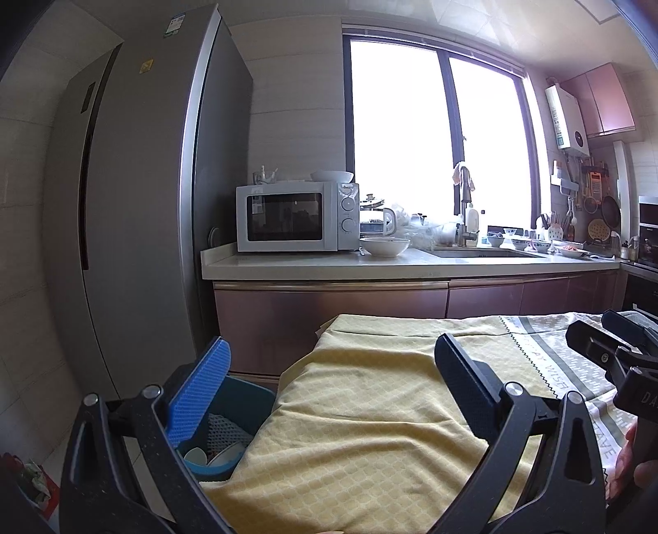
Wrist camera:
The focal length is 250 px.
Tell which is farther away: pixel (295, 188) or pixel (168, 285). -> pixel (295, 188)
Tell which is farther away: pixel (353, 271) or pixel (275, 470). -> pixel (353, 271)
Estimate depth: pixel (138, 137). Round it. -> 21 in
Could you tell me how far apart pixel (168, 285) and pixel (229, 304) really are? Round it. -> 8 in
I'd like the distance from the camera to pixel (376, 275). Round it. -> 28 in
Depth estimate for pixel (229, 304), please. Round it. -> 28 in
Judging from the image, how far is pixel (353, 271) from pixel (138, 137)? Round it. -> 31 in
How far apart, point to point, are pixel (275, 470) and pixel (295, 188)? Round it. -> 33 in
